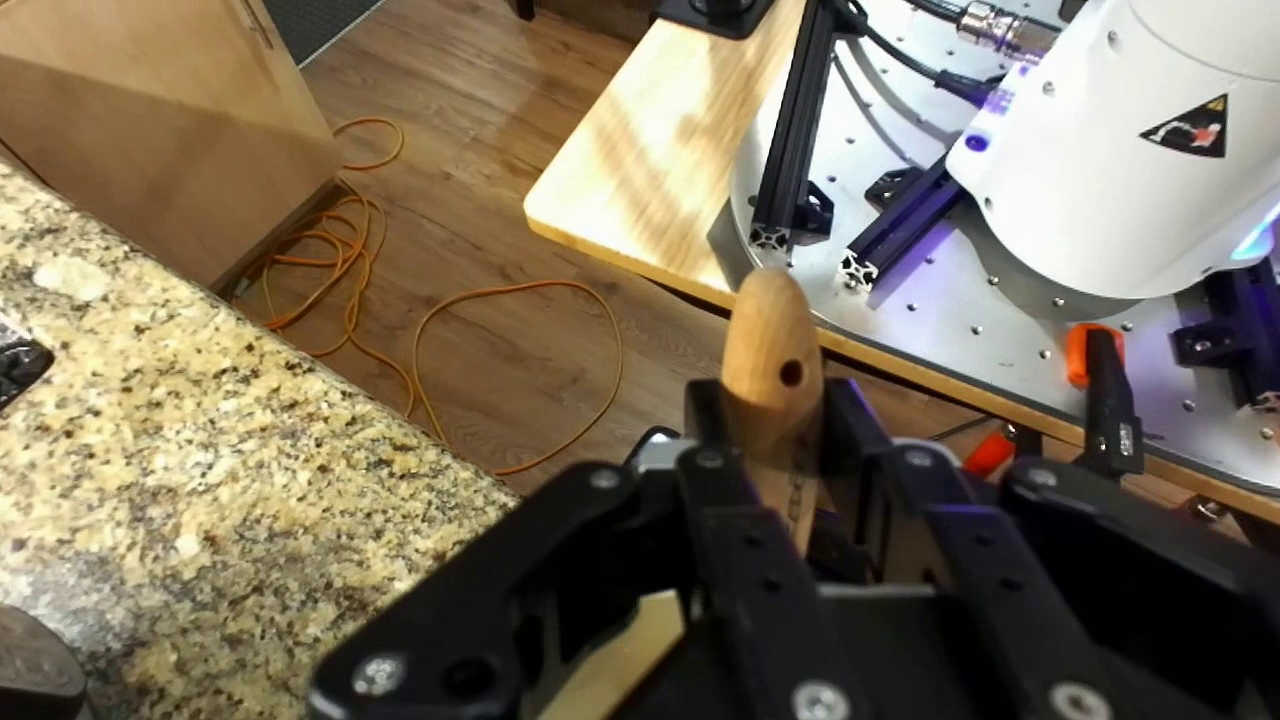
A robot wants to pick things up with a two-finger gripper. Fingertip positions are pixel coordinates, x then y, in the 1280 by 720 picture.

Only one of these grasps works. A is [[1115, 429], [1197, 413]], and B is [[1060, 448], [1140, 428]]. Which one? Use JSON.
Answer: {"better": "B", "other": "finger_hits_object"}

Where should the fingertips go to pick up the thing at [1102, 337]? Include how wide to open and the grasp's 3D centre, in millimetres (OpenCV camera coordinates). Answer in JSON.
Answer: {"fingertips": [[1053, 408], [1152, 426]], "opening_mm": 50, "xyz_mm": [253, 31, 406]}

